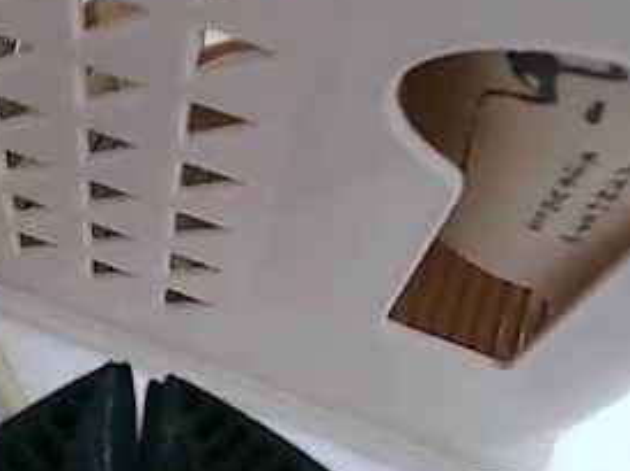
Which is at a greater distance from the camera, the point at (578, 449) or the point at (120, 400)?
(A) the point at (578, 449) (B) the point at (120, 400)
A
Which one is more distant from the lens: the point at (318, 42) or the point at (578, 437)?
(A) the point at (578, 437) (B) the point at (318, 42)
A
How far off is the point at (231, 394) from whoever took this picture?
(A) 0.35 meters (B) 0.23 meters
B
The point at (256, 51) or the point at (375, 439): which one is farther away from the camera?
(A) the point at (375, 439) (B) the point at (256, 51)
A
